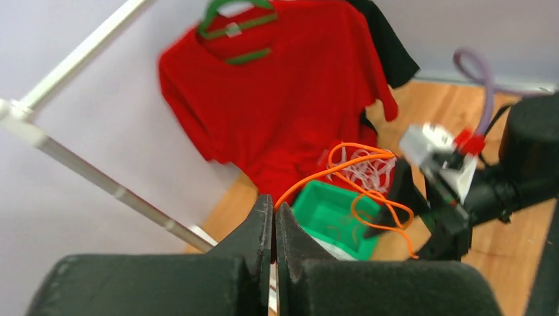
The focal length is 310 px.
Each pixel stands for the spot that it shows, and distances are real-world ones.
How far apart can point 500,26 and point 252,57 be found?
589 millimetres

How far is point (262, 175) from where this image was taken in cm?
81.9

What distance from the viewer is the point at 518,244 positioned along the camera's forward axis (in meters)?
0.545

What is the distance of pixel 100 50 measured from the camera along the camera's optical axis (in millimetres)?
406

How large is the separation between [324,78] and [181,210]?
0.486 metres

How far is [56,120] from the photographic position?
0.549 m

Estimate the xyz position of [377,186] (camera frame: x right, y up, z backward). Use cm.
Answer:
(21.6, -6.3, -69.2)

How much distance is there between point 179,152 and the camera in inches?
29.94

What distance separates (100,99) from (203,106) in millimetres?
205

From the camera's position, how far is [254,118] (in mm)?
748

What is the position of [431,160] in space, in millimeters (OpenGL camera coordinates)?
(139, -2, -285)

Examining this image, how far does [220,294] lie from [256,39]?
1.994 ft

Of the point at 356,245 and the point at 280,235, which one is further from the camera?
the point at 356,245

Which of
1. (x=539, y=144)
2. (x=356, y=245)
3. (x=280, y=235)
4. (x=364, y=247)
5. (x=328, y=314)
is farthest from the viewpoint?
(x=356, y=245)

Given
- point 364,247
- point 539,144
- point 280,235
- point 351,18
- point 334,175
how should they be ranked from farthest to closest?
1. point 334,175
2. point 364,247
3. point 351,18
4. point 539,144
5. point 280,235

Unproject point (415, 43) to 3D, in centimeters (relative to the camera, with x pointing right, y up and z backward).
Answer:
(38.2, 32.2, -88.3)

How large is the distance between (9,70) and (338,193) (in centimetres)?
62.5

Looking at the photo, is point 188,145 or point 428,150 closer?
point 428,150

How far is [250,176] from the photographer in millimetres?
844

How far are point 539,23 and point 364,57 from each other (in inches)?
16.56

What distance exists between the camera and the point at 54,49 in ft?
1.710

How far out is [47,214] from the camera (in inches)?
22.46

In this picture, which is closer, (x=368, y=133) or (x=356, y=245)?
(x=356, y=245)
